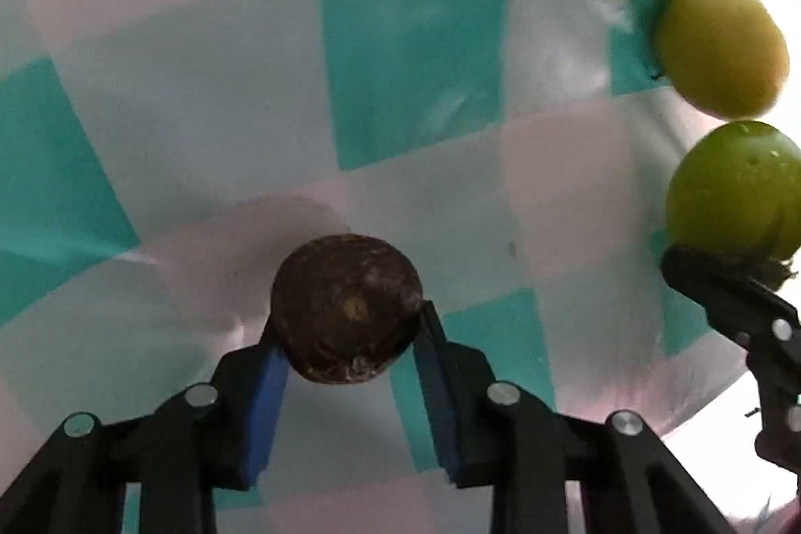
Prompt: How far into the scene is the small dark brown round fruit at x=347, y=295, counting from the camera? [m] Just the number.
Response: 0.108

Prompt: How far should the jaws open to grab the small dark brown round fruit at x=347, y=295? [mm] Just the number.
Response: 40

